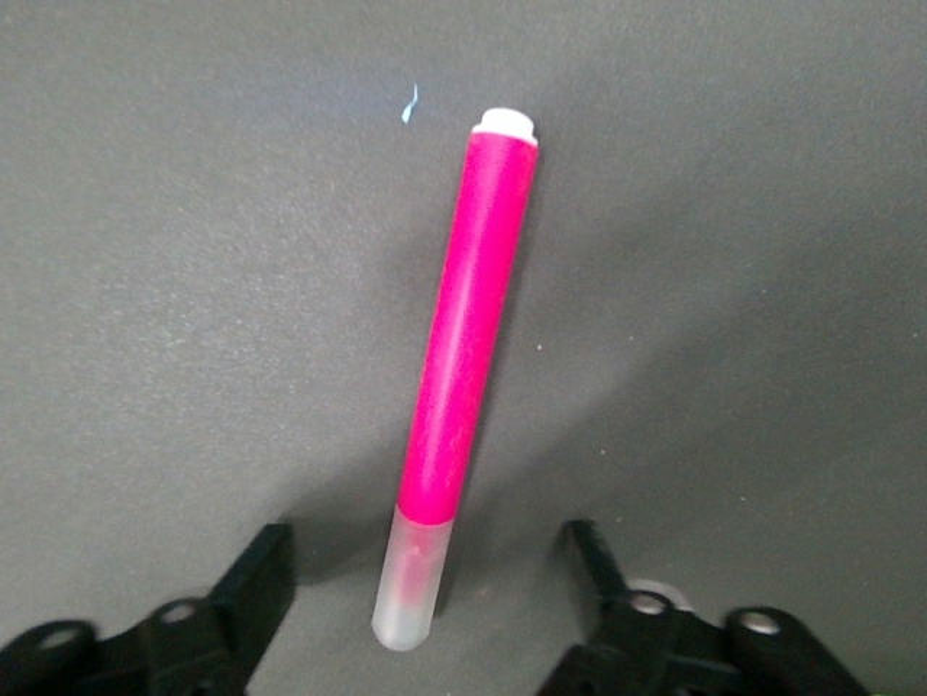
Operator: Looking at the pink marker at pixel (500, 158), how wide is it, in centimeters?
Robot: 1.6 cm
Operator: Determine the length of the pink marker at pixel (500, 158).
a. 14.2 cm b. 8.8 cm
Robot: a
